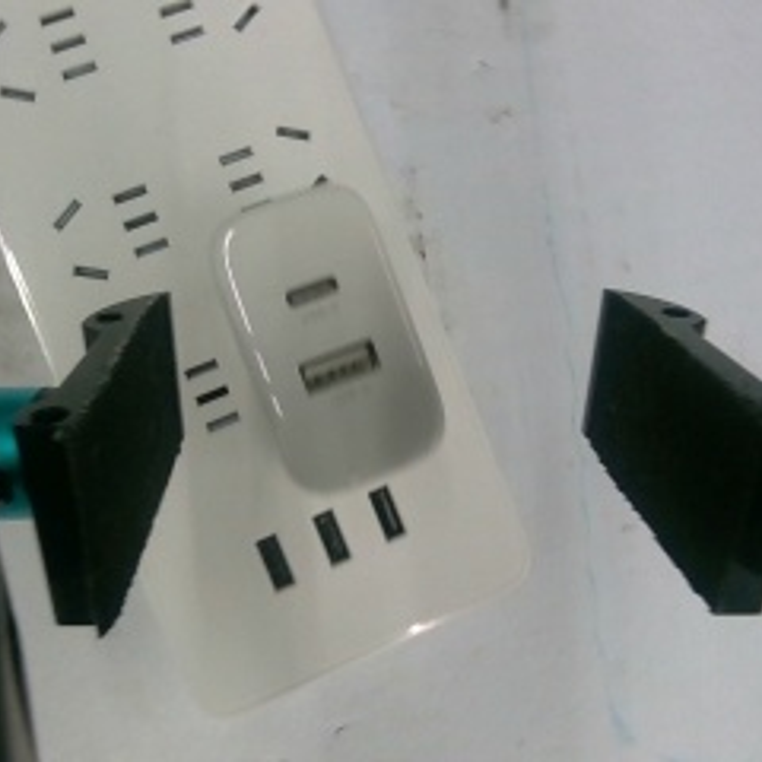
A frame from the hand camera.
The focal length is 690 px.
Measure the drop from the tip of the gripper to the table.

about 7.6 cm

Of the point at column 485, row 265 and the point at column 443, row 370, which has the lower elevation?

the point at column 485, row 265

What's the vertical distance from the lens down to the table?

about 18.7 cm

